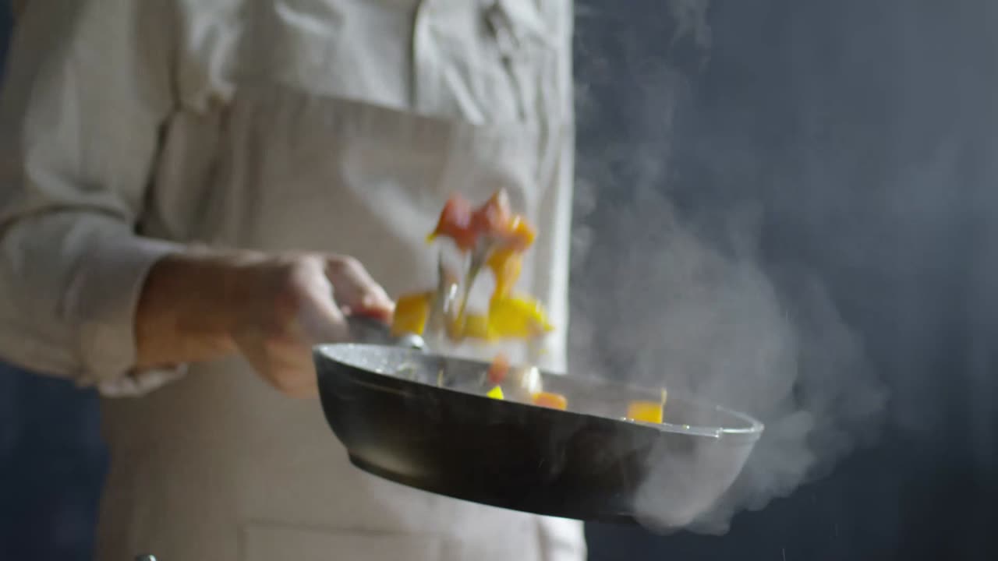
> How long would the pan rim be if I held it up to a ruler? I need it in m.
roughly 0.252 m
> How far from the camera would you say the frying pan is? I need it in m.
roughly 0.759 m
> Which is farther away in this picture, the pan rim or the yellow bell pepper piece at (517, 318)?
the yellow bell pepper piece
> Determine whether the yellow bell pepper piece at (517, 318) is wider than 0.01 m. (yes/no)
yes
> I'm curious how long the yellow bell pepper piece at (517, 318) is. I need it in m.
roughly 0.045 m
